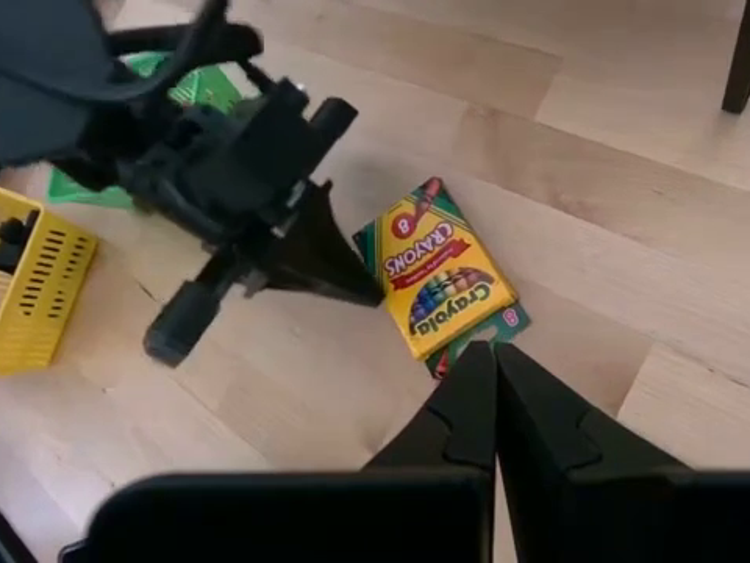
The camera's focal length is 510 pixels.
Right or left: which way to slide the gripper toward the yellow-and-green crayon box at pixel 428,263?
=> Easy: left.
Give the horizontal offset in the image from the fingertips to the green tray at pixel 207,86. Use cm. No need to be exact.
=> Roughly 20 cm to the left for the green tray at pixel 207,86.
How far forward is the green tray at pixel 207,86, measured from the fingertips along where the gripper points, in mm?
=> 328 mm along the approach axis.
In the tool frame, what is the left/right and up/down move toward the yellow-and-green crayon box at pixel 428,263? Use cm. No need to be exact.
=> The alignment correction needed for the yellow-and-green crayon box at pixel 428,263 in the gripper's own frame is 2 cm to the left and 5 cm down.
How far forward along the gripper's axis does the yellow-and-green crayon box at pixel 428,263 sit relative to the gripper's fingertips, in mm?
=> About 199 mm, forward only.
